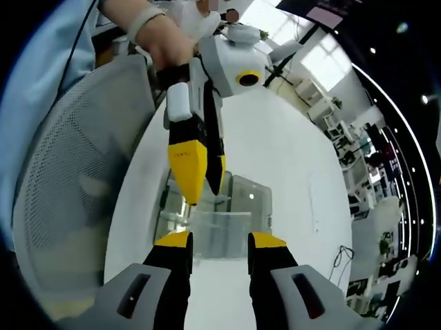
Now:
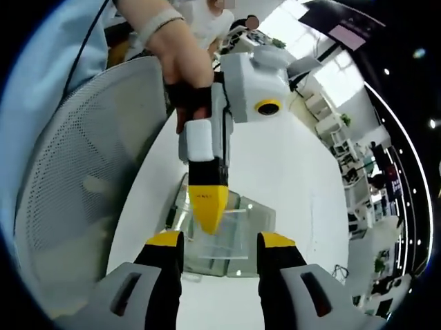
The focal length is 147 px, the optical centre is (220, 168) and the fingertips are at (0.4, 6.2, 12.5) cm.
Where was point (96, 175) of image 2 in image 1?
[91, 167]
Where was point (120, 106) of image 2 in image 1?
[110, 102]
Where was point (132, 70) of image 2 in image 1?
[119, 67]
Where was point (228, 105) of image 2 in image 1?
[210, 80]
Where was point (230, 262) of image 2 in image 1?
[229, 244]
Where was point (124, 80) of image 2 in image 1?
[113, 77]
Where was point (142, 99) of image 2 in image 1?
[130, 94]
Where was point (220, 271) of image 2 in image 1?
[218, 253]
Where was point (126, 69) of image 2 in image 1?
[114, 66]
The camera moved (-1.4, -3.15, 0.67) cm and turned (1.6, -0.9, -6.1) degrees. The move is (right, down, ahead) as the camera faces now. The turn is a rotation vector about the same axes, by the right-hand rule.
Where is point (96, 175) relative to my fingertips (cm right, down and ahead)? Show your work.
Same point in image 1: (91, 167)
Lens distortion: too large to triangulate
Depth by eye ≈ 18.3 cm
Right of the camera ≈ -21.2 cm
Down from the camera ≈ 1.1 cm
From the fingertips = (right, down, depth) − fingertips = (-21.2, 1.1, 18.3) − (0.4, 6.2, 12.5) = (-21.6, -5.1, 5.8) cm
Between the fingers? no
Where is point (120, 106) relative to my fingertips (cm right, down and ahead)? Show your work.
Same point in image 1: (110, 102)
Lens distortion: too large to triangulate
Depth by eye ≈ 18.7 cm
Right of the camera ≈ -16.7 cm
Down from the camera ≈ -10.3 cm
From the fingertips = (right, down, depth) − fingertips = (-16.7, -10.3, 18.7) − (0.4, 6.2, 12.5) = (-17.1, -16.5, 6.2) cm
Between the fingers? no
